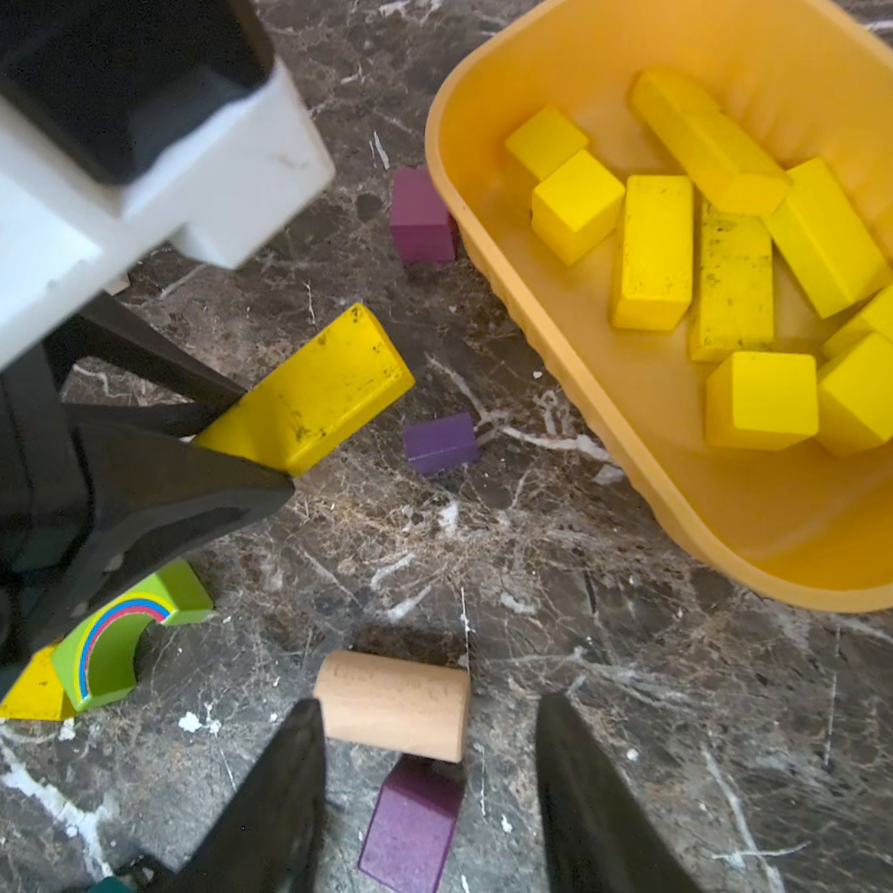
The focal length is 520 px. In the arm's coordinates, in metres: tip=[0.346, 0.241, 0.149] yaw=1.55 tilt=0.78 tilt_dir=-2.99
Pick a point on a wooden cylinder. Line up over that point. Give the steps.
Wooden cylinder: at (394, 703)
Spot straight below the gripper: (482, 655)
Error right in the picture ≈ -0.032 m
Error up in the picture ≈ -0.015 m
Picture right, in the arm's axes = (cos(yaw), sin(yaw)) = (cos(1.55), sin(1.55)) = (0.021, 1.000)
Picture up, in the arm's axes = (-sin(yaw), cos(yaw)) = (-1.000, 0.021)
Move = error right × picture right + error up × picture up = -0.032 × (0.021, 1.000) + (-0.015) × (-1.000, 0.021) = (0.014, -0.032) m
Target = tip + move = (0.346, 0.241) + (0.014, -0.032) = (0.360, 0.209) m
Distance to move = √(0.014² + (-0.032)²) = 0.035 m
Lined up already (within 0.02 m)? 0.035 ≥ 0.02, so no
